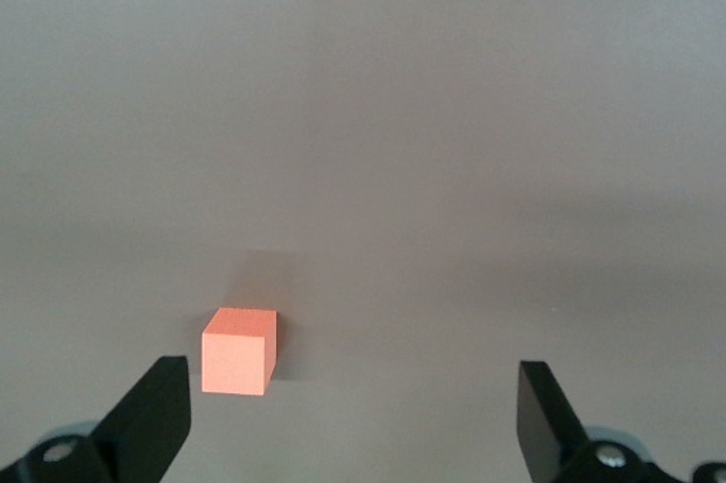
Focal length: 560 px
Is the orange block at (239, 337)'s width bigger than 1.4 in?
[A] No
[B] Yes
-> B
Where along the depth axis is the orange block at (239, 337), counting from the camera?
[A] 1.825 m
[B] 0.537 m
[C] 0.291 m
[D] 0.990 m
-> B
